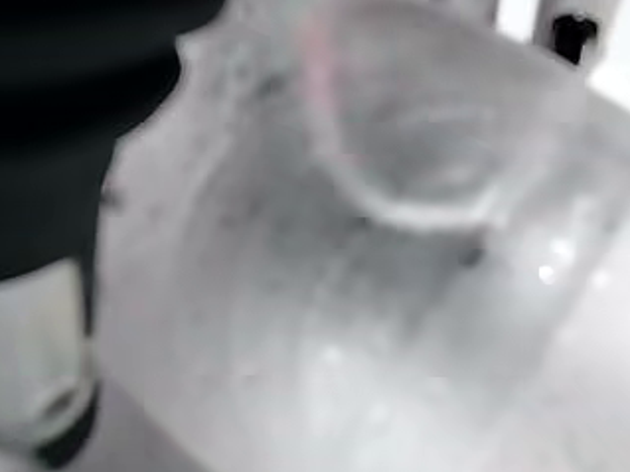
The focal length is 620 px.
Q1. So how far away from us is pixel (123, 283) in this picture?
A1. 10.3 cm

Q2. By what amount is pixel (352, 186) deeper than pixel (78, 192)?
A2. 3.0 cm

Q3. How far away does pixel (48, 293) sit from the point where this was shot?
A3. 7.1 cm

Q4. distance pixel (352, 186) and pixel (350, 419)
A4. 3.4 cm

